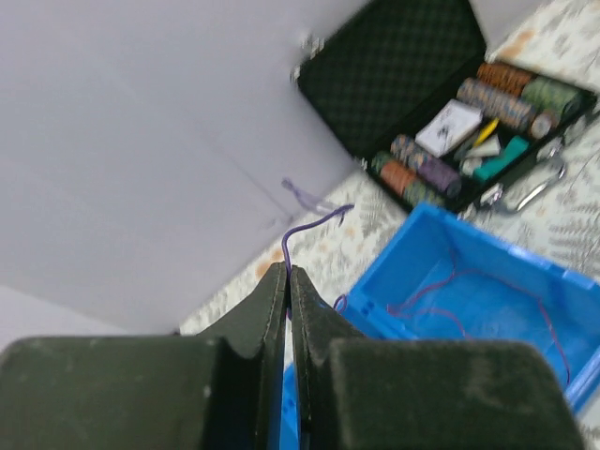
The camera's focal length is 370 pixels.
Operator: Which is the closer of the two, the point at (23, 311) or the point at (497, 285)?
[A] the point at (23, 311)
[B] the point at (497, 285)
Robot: B
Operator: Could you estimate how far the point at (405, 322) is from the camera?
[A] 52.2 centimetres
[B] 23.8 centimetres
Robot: A
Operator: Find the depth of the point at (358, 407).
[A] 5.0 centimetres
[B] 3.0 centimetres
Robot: B
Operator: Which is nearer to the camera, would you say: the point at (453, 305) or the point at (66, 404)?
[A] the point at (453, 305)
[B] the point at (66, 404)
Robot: B
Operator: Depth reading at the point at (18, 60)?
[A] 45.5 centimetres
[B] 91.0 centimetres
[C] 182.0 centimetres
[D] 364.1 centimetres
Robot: A
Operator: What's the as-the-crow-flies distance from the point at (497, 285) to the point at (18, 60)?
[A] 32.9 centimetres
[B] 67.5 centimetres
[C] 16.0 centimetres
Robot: B
